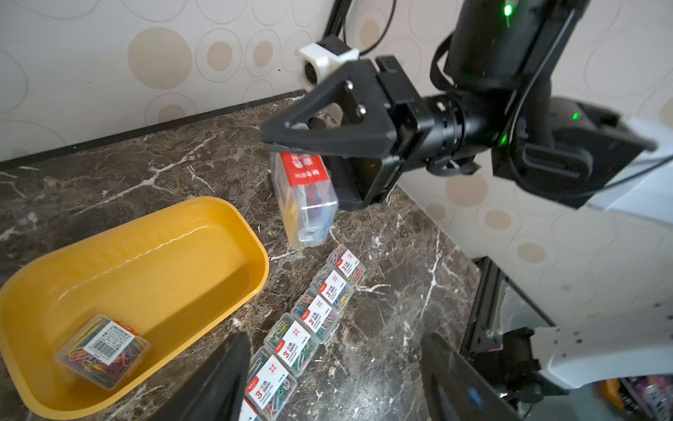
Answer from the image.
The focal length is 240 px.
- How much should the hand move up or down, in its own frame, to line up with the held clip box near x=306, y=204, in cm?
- Up by 3.0 cm
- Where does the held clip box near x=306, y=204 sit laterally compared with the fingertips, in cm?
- Left by 1.6 cm
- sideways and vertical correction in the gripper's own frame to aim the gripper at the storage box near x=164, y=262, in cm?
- Left by 24.8 cm, down by 13.1 cm
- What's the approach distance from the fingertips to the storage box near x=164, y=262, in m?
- Approx. 0.213 m
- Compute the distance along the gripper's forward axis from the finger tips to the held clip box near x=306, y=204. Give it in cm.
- Approx. 5.9 cm
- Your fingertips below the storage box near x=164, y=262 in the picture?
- Yes
